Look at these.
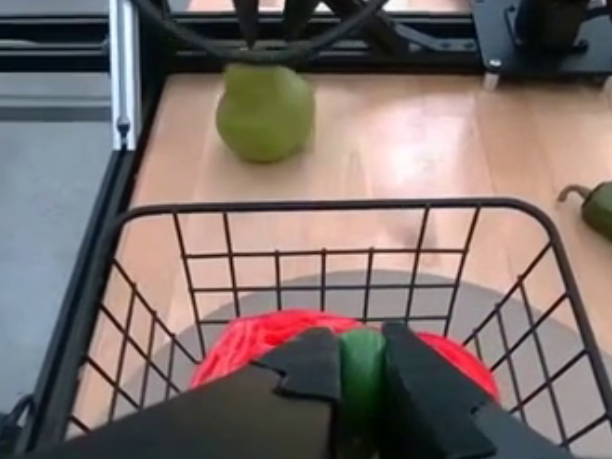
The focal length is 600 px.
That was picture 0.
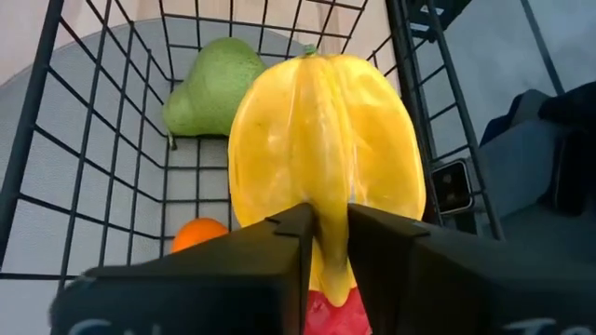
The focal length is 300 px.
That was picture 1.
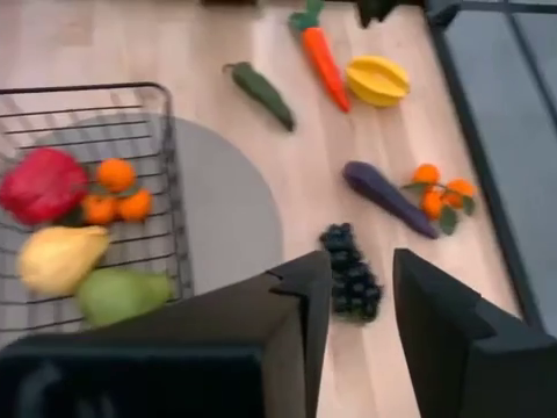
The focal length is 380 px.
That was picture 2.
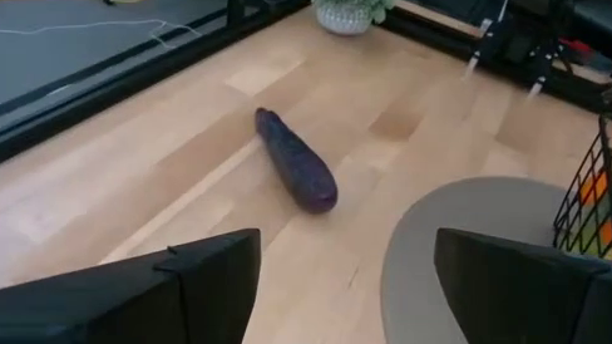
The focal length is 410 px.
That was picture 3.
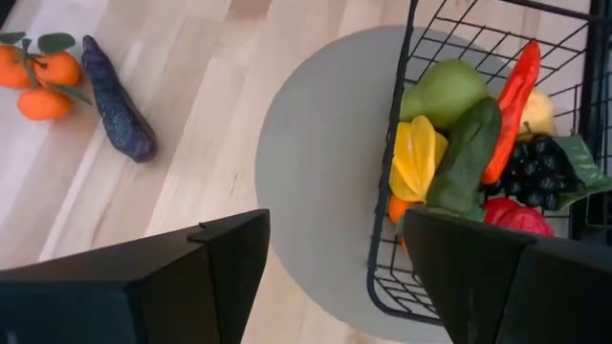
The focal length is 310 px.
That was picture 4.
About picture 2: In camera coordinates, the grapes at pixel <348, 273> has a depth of 45.4 centimetres.
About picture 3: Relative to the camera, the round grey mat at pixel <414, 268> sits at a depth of 35.0 centimetres.
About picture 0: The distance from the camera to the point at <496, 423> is 7.0 centimetres.
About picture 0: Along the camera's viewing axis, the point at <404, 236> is 45.6 centimetres out.
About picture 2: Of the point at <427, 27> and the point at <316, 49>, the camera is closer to the point at <316, 49>.
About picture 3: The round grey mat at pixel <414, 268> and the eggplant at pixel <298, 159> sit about 14.1 centimetres from each other.
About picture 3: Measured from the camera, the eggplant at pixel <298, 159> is 37.6 centimetres away.
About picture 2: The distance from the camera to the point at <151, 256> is 48.7 centimetres.
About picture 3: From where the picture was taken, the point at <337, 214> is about 38.3 centimetres away.
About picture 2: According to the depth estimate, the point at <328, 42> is 64.2 centimetres from the camera.
